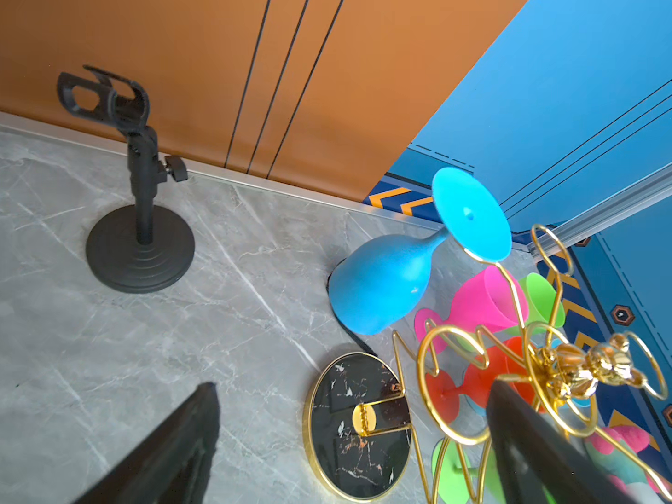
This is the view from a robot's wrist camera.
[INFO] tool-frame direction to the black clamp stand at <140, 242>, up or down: down
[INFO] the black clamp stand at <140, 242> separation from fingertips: 0.374 m
